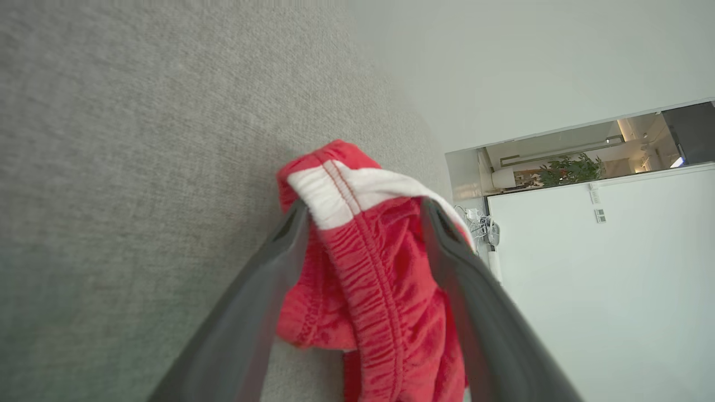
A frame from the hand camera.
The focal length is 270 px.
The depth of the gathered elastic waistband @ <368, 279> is 4.0in.
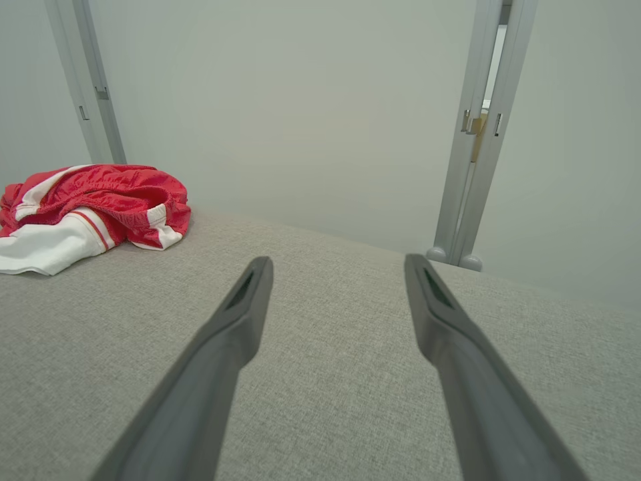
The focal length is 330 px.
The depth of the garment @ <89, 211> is 14.4in.
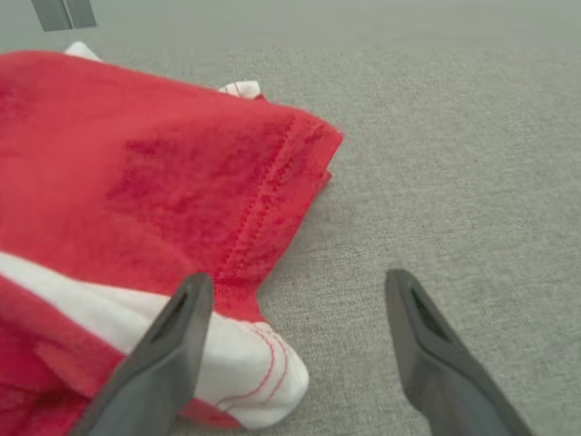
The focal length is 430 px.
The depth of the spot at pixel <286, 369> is 4.7in.
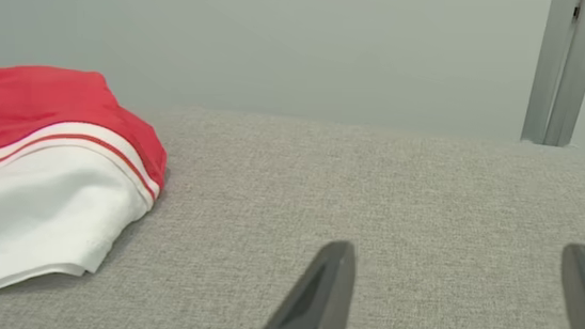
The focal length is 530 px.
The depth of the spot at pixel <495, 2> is 25.1in.
